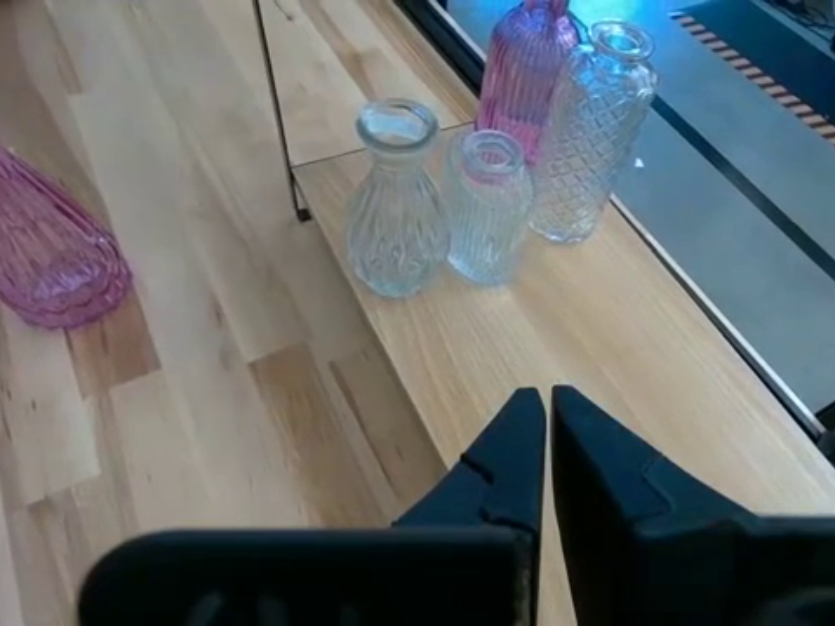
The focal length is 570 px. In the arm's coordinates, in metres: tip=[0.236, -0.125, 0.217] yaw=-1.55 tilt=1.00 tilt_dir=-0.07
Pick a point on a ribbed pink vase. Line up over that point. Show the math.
Ribbed pink vase: pixel (534, 40)
Spot straight below the gripper: (454, 606)
Offset right in the image ~ 0.025 m
Offset up in the image ~ 0.286 m
Image right, in the arm's axes = (cos(yaw), sin(yaw)) = (cos(-1.55), sin(-1.55)) = (0.021, -1.000)
Image up, in the arm's axes = (-sin(yaw), cos(yaw)) = (1.000, 0.021)
Move = offset right * image right + offset up * image up = 0.025 * (0.021, -1.000) + 0.286 * (1.000, 0.021) = (0.287, -0.019) m
New position = tip + move = (0.236, -0.125) + (0.287, -0.019) = (0.523, -0.144) m
Distance to move = sqrt(0.287**2 + (-0.019)**2) = 0.288 m
Lined up before the move (within 0.02 m)? 0.288 >= 0.02, so no
